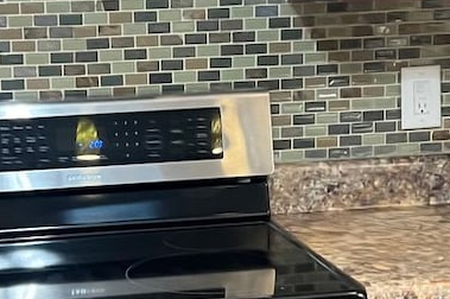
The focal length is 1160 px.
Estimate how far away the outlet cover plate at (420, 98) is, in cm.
227.5
